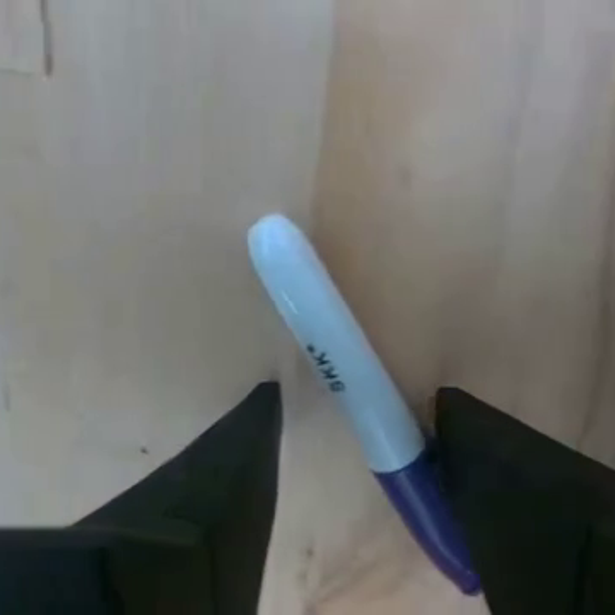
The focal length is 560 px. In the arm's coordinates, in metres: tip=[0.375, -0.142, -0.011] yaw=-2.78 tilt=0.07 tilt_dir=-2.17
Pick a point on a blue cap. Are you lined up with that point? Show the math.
Blue cap: at (427, 496)
Where the gripper would land: (358, 404)
Gap right in the picture ≈ 0.010 m
Gap up in the picture ≈ -0.009 m
Picture right, in the arm's axes = (cos(yaw), sin(yaw)) = (cos(-2.78), sin(-2.78)) = (-0.935, -0.354)
Picture up, in the arm's axes = (-sin(yaw), cos(yaw)) = (0.354, -0.935)
Move = gap right × picture right + gap up × picture up = 0.010 × (-0.935, -0.354) + (-0.009) × (0.354, -0.935) = (-0.013, 0.005) m
New position = tip + move = (0.375, -0.142) + (-0.013, 0.005) = (0.362, -0.137) m
Length of the move = √((-0.013)² + 0.005²) = 0.014 m
Lined up (within 0.02 m)? 0.014 < 0.02, so yes
